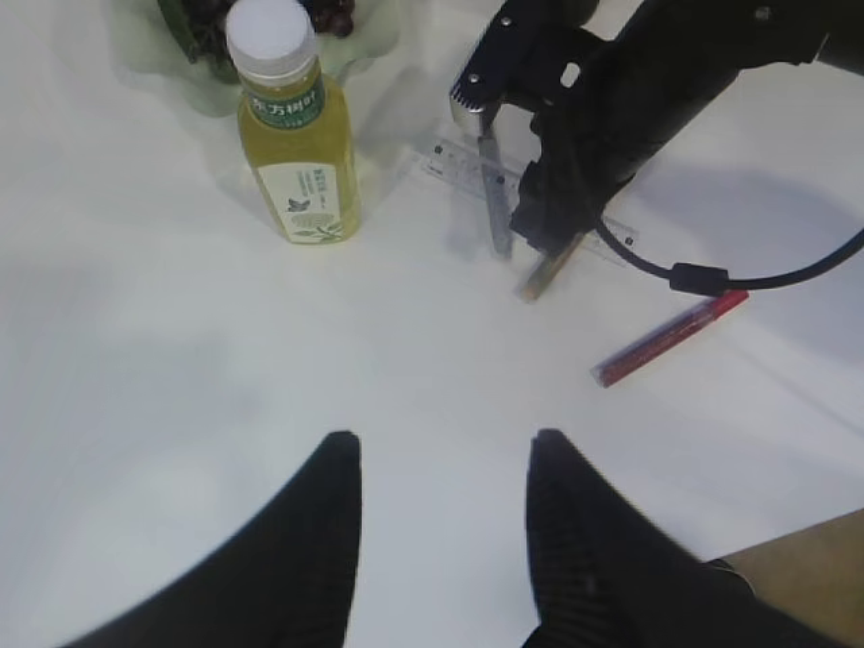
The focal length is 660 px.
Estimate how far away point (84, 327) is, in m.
0.469
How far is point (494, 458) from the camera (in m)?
0.458
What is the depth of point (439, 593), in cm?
43.3
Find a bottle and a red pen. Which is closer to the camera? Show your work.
Bottle: pixel (294, 124), depth ~ 35.3 cm
Red pen: pixel (709, 311), depth ~ 48.4 cm
Compare the depths: 35.3 < 48.4
Closer to the camera: bottle
